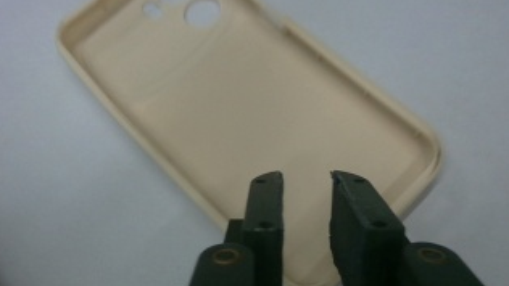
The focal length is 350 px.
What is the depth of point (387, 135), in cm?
14.6
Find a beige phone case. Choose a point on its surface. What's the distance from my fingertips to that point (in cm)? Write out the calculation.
Where the fingertips would meet: at (307, 200), depth ≈ 11.4 cm
Beige phone case: at (242, 105), depth ≈ 15.6 cm
Forward = object depth - fingertip depth = 15.6 - 11.4 = 4.2 cm
Right of the fingertips ≈ -2.5 cm
Down from the fingertips ≈ -4.0 cm
Straight-line distance = √(forward² + right² + down²) = √(4.2² + (-2.5)² + (-4.0)²) = 6.3 cm
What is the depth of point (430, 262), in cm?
6.8
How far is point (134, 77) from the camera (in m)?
0.165
